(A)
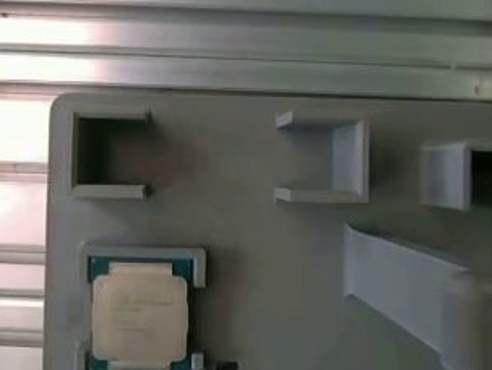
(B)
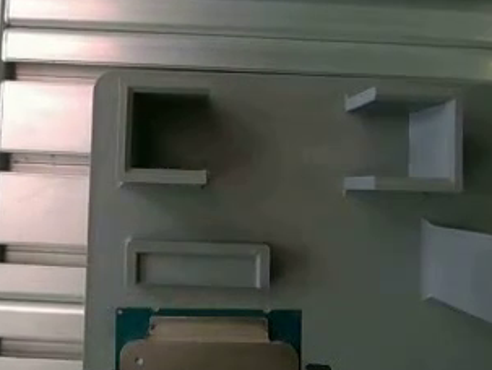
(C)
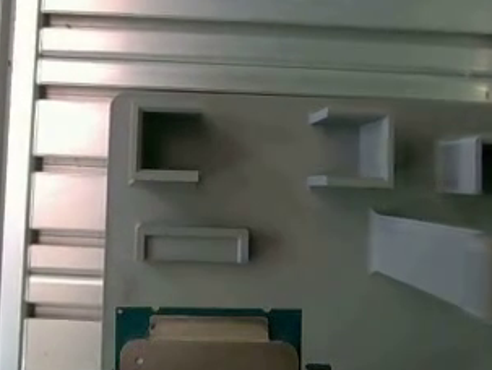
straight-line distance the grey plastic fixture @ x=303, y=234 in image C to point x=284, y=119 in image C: 6.3cm
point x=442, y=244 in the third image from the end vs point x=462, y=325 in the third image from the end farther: point x=442, y=244 in the third image from the end
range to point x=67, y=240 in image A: 30.0cm
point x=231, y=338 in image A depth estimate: 31.0cm
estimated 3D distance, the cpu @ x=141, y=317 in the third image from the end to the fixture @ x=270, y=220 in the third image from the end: 7.5cm
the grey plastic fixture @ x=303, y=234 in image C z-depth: 35.4cm
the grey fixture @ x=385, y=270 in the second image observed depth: 28.3cm
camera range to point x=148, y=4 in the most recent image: 34.9cm
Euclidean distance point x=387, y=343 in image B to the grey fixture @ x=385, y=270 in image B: 3.1cm
